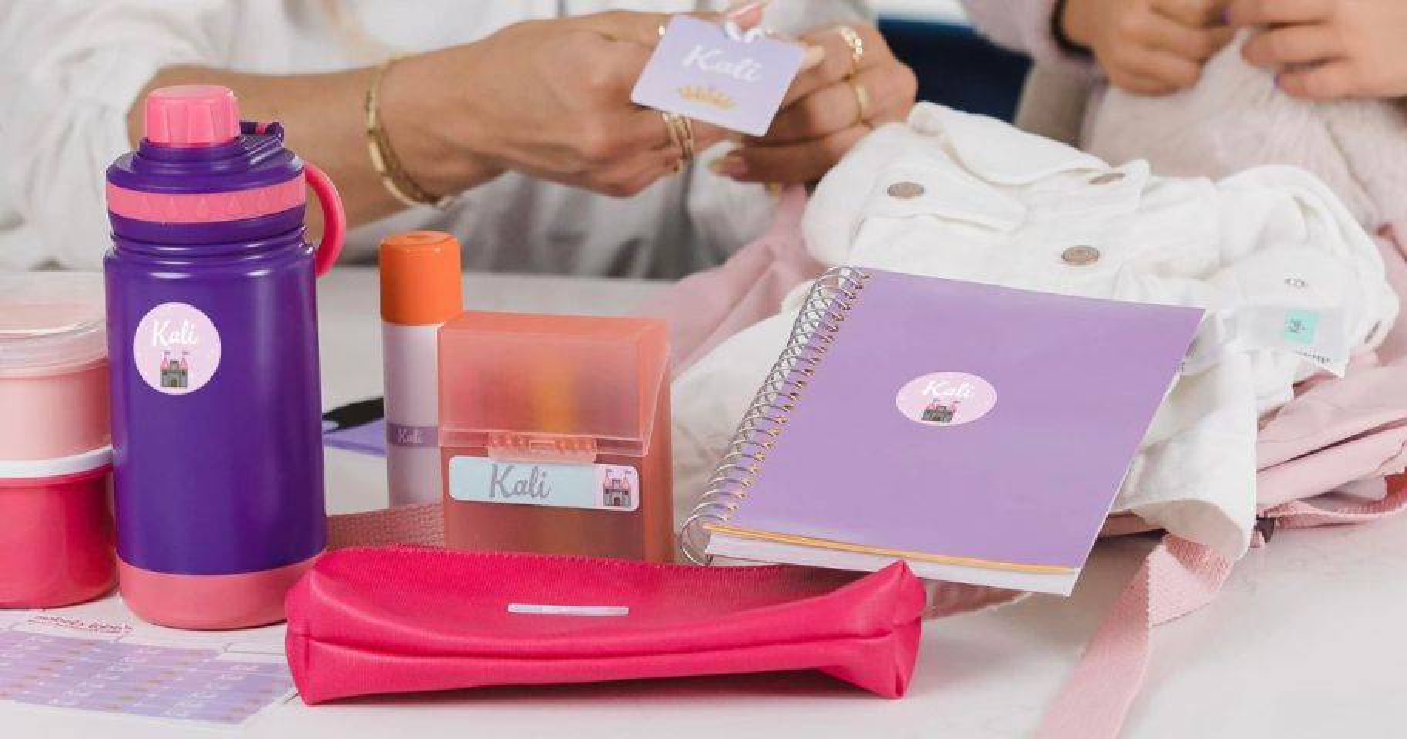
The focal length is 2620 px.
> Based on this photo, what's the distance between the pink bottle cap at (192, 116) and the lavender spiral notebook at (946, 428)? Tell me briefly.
Just about 0.274m.
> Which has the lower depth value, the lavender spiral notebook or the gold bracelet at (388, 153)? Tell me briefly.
It looks like the lavender spiral notebook is nearer.
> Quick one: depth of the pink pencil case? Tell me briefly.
The pink pencil case sits about 0.866m away.
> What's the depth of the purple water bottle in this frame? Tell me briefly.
Maybe 0.865m.
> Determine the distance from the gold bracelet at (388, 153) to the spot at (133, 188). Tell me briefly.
Close to 0.436m.
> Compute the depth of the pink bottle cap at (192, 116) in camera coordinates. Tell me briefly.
It's roughly 0.861m from the lens.
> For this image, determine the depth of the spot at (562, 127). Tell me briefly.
Somewhere near 1.231m.
